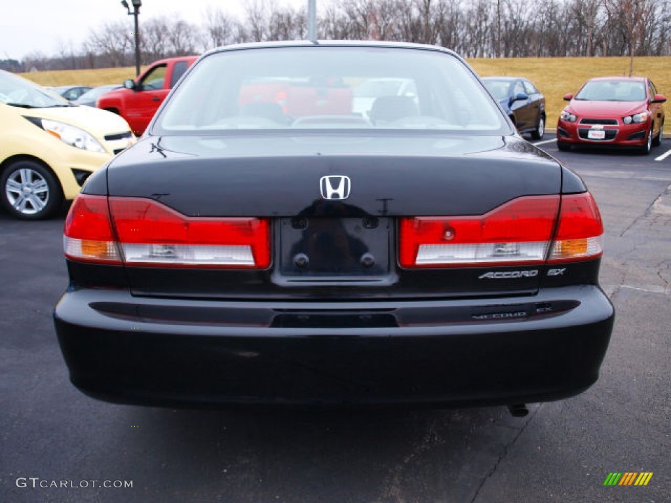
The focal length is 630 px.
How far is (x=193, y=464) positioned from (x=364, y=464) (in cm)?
64

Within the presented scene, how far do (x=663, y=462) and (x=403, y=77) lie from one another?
6.49ft

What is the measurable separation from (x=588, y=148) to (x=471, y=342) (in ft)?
46.3

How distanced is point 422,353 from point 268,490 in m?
0.77

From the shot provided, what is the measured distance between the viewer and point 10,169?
664 centimetres

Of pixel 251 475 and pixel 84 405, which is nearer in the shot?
pixel 251 475

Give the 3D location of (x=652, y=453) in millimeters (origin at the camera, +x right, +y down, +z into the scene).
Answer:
(1226, 782, 2455)

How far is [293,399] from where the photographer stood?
197cm

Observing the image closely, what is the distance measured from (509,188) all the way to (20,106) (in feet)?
20.9

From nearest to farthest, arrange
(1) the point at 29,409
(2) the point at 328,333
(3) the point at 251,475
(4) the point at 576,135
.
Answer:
(2) the point at 328,333
(3) the point at 251,475
(1) the point at 29,409
(4) the point at 576,135

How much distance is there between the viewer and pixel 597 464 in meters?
2.38

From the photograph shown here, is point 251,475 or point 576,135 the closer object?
point 251,475

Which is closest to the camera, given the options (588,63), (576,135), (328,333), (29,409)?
(328,333)

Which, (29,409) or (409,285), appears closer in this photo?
(409,285)

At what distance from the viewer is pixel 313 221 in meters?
1.94

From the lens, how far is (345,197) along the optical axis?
6.25 feet

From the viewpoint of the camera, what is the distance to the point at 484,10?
6944 centimetres

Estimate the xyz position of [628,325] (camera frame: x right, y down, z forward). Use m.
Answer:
(1.78, 0.45, 3.85)

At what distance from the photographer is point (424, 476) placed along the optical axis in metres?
2.28

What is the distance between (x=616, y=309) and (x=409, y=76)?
2.21 meters

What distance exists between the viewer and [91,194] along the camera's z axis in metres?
2.05

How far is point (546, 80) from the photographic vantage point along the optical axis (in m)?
36.0

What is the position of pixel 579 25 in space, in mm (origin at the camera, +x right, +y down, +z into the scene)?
(24605, -22755, 63938)
